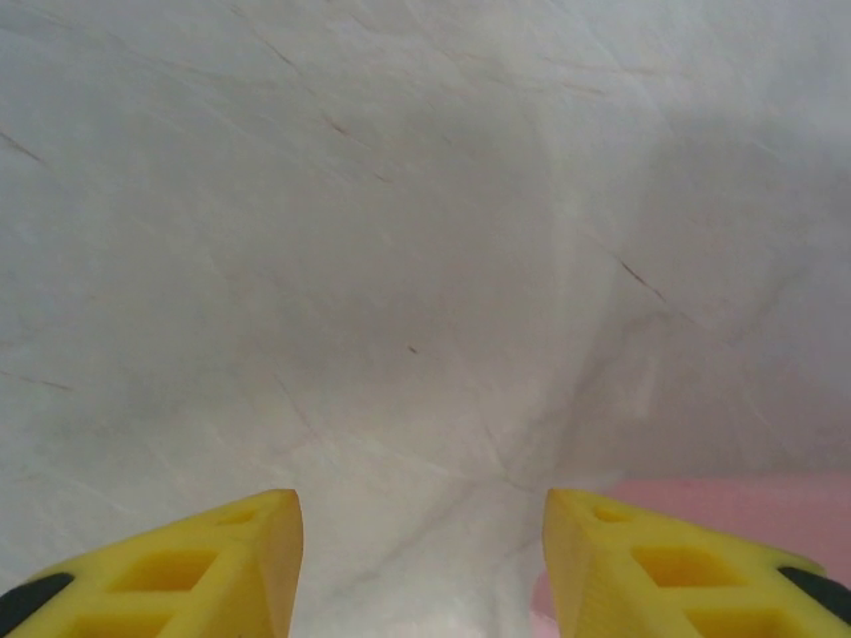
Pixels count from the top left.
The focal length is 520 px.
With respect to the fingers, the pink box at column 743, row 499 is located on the right.
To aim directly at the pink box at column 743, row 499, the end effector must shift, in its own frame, down.
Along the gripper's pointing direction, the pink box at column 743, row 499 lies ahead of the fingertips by 0.06 m.
